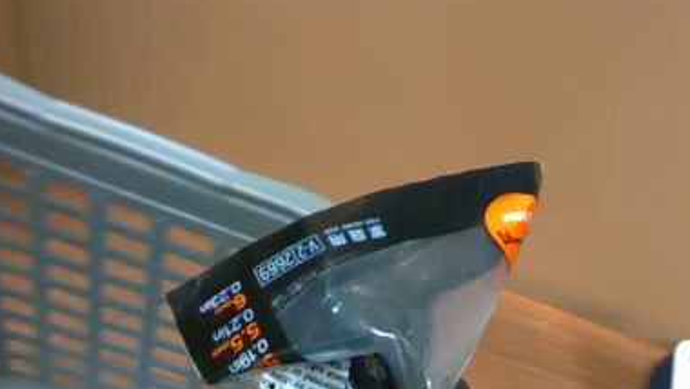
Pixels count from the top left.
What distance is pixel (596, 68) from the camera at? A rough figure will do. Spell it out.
Fifty-two centimetres
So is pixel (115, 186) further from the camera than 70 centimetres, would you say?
No
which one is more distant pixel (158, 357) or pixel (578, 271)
Pixel (578, 271)
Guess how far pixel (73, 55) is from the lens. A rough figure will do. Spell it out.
Sixty-nine centimetres
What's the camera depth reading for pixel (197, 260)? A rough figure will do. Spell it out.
Thirty-five centimetres
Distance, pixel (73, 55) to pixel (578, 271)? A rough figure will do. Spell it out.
Sixty-three centimetres
